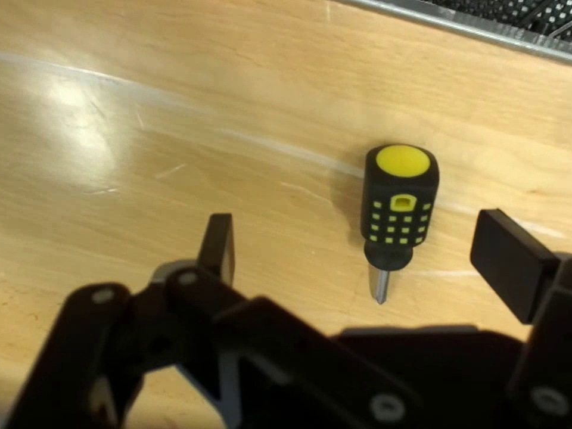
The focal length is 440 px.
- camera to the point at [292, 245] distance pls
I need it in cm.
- about 24.2 cm
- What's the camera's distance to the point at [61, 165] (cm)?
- about 23.5 cm
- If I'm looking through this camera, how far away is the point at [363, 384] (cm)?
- about 7.2 cm
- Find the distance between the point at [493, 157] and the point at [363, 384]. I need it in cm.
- about 15.7 cm
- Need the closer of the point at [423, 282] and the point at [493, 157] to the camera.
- the point at [493, 157]
